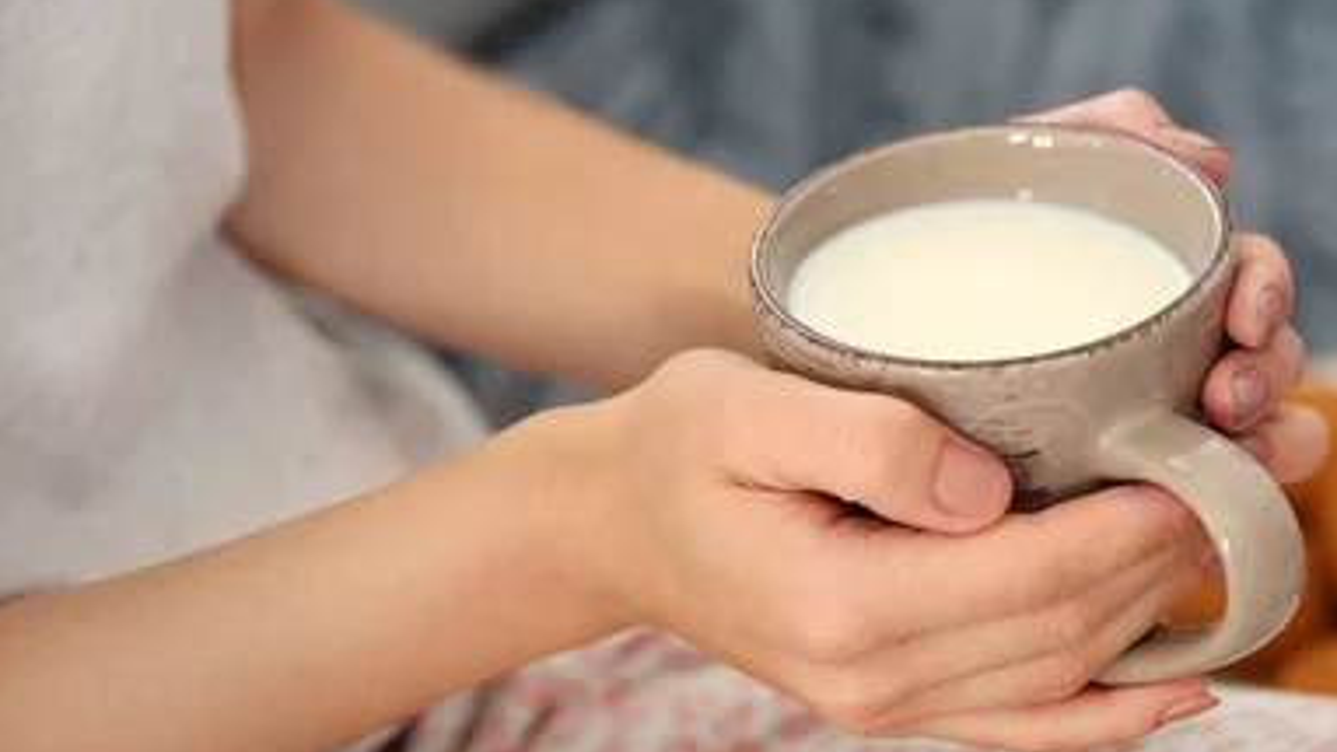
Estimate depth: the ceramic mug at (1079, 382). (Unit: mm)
Roughly 563 mm
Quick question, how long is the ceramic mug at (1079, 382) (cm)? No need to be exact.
Roughly 11 cm
